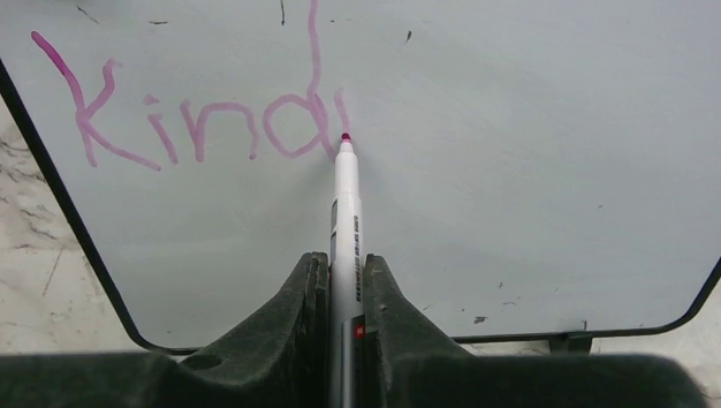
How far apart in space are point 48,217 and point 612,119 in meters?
0.32

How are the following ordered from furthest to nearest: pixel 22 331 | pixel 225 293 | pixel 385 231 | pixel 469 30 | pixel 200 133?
pixel 22 331 → pixel 225 293 → pixel 385 231 → pixel 200 133 → pixel 469 30

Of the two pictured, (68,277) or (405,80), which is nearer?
(405,80)

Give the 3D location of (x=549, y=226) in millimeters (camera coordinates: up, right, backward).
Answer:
(-10, 84, -221)

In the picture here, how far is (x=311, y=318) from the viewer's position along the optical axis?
0.353 feet

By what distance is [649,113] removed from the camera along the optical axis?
186mm

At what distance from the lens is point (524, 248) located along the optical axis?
229 millimetres

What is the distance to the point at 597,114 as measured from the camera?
18.6cm

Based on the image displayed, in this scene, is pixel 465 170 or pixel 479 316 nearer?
pixel 465 170

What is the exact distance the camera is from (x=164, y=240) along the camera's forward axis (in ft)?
0.72

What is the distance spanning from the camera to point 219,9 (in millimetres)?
159

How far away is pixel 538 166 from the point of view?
0.658 ft

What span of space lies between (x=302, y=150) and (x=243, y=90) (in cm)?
3.2

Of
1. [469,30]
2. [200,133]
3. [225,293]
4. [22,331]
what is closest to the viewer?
[469,30]

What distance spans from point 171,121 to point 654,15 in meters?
0.17

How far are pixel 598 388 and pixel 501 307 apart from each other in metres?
0.23

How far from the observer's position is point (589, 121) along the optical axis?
188 millimetres

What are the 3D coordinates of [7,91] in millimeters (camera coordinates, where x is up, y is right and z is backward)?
(39, -124, -175)

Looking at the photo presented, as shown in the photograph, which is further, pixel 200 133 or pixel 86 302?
pixel 86 302

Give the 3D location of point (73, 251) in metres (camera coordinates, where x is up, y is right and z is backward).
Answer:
(-0.029, -0.175, -0.304)

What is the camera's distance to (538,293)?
250mm

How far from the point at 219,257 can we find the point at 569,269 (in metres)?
0.17

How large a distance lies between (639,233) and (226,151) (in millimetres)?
185
